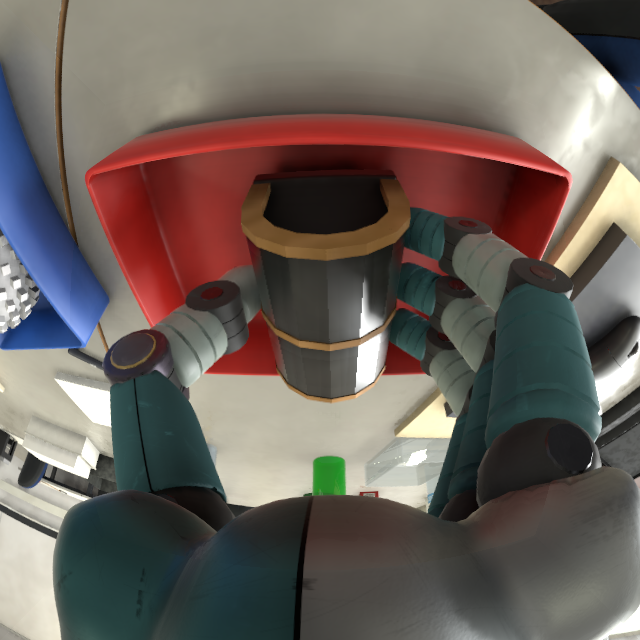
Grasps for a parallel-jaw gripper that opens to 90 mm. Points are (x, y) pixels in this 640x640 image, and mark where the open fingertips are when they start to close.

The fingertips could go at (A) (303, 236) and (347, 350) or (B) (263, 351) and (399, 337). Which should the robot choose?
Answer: B

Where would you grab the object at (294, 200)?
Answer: [[249, 305], [409, 301]]

